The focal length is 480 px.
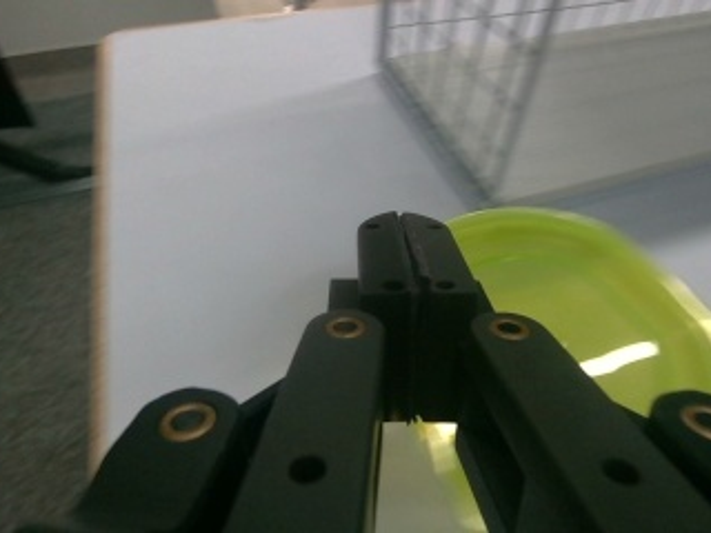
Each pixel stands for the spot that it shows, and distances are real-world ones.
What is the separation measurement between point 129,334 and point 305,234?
9.2 cm

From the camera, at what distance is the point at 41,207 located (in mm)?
1141

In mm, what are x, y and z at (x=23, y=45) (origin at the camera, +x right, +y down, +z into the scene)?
(-981, -654, 1438)

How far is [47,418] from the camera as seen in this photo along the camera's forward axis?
0.830m

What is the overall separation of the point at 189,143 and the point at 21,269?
0.963 meters

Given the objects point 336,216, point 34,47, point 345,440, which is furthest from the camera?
point 34,47

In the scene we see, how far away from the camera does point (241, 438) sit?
62 mm

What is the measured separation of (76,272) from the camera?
3.377 ft

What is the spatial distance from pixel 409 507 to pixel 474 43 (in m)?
0.314

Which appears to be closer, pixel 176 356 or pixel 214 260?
pixel 176 356

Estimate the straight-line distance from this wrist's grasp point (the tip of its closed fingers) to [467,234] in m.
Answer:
0.065

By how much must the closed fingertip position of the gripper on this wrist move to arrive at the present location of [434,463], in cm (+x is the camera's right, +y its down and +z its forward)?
(1.7, 6.4, 6.2)

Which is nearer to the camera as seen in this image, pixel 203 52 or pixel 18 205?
pixel 203 52

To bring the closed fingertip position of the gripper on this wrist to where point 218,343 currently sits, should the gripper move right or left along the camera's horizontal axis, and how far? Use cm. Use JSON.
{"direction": "left", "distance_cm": 7.0}

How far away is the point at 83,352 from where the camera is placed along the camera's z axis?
2.998 ft

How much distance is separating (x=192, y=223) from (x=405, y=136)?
13.7cm

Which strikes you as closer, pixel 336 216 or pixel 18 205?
pixel 336 216

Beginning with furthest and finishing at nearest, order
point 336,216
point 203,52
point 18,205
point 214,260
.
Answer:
point 18,205, point 203,52, point 336,216, point 214,260

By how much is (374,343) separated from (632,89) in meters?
0.331

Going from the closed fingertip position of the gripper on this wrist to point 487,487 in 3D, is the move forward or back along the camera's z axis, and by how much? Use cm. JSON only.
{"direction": "back", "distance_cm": 4.2}

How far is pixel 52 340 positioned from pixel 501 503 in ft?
3.444

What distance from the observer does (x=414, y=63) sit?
32.8 centimetres

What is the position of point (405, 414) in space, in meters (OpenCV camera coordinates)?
(0.009, 0.027, 0.086)

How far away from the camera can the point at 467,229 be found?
16.9 centimetres

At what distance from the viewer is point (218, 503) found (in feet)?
0.179

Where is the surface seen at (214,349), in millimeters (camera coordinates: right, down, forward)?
(-59, 35, 203)

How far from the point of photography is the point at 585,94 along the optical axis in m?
0.311
